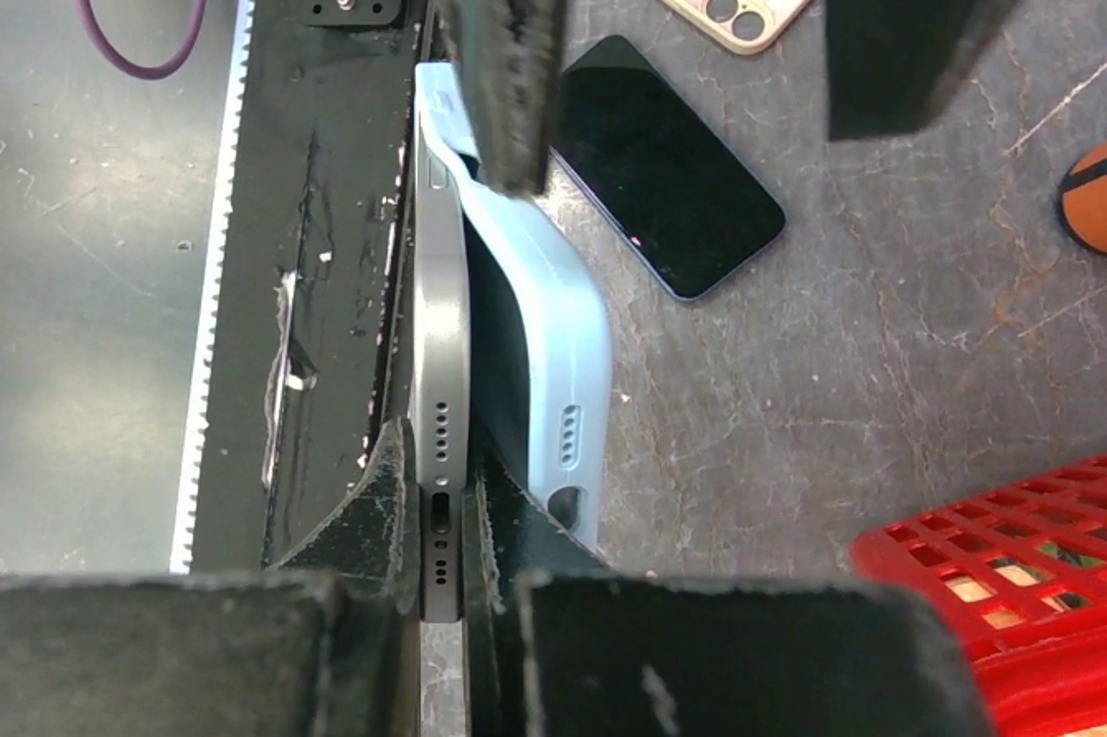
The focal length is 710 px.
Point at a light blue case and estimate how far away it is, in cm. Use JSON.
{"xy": [566, 330], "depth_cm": 9.2}
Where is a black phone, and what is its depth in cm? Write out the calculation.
Pixel: (664, 177)
Endpoints: (603, 211), (704, 126)
Span in pixels = sqrt((704 - 603)^2 + (211 - 126)^2) = 132 px
True span: about 6.8 cm
Depth = focal length * true span / span in pixels = 710 * 6.8 / 132 = 36.6 cm
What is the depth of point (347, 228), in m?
0.438
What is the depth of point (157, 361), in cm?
47.2
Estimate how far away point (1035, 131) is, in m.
0.341
